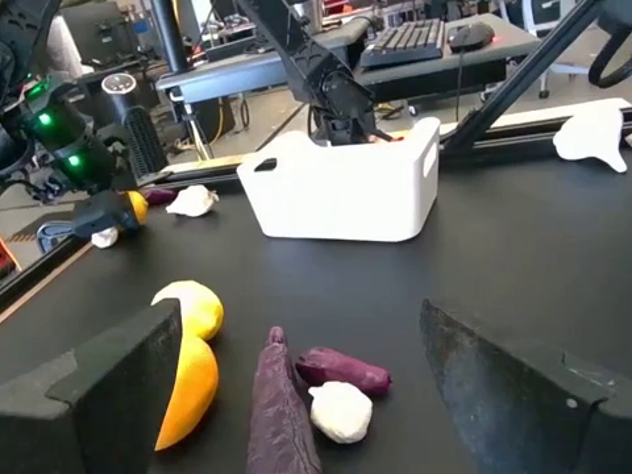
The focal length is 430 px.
Move the end effector until it points at the eggplant seen at (323, 364) — how far in each direction, sideways and vertical? Use centimeters. Answer in a sentence.

The alignment correction needed for the eggplant seen at (323, 364) in the gripper's frame is 2.6 cm right and 10.9 cm down.

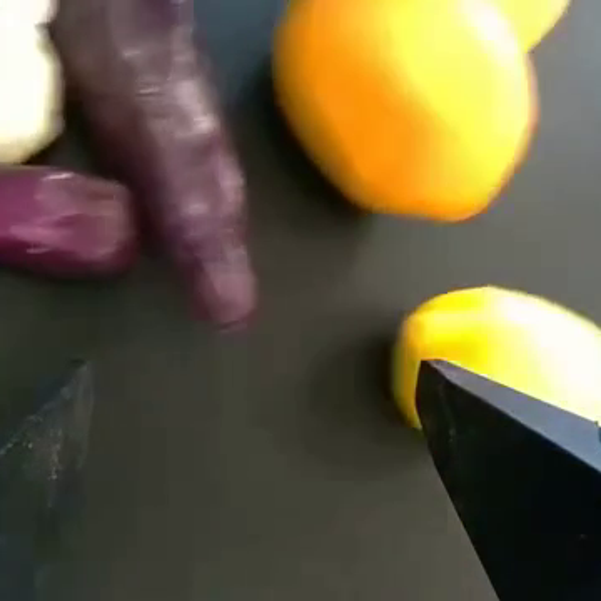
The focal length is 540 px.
Move the end effector until it points at the dark purple eggplant seen at (137, 69) — how far in each direction, sideways and vertical? Use centimeters. Answer in a sentence.

The alignment correction needed for the dark purple eggplant seen at (137, 69) in the gripper's frame is 2.9 cm left and 6.2 cm up.

